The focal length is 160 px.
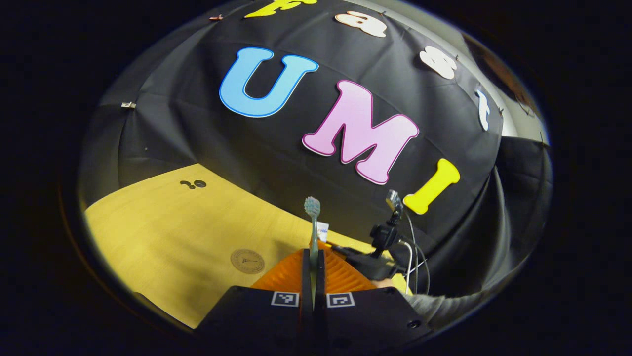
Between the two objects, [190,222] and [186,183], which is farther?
[186,183]

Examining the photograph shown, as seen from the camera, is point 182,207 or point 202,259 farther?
point 182,207

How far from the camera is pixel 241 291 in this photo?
0.191 feet

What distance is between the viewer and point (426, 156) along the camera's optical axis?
0.528 meters

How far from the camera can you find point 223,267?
28.3 cm

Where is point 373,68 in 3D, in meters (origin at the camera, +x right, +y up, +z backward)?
(0.209, 0.463, -0.403)

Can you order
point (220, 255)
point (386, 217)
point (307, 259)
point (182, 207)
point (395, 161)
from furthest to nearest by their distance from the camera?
1. point (386, 217)
2. point (395, 161)
3. point (182, 207)
4. point (220, 255)
5. point (307, 259)

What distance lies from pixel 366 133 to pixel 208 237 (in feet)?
2.022

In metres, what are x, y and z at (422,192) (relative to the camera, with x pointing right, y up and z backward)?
(0.470, -0.056, -0.582)

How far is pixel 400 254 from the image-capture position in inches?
28.67

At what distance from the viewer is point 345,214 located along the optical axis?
641 mm

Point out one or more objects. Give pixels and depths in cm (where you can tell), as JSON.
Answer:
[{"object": "toothbrush", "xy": [312, 207]}, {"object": "sleeve", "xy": [439, 304]}, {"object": "round coaster", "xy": [246, 261], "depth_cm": 34.3}]

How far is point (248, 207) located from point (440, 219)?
95.3 centimetres

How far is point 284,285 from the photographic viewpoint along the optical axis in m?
0.078

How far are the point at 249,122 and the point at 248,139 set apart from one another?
7.2cm

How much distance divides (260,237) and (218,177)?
0.398 metres

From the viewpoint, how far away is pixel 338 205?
62.4 centimetres

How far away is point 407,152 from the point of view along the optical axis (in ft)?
1.712
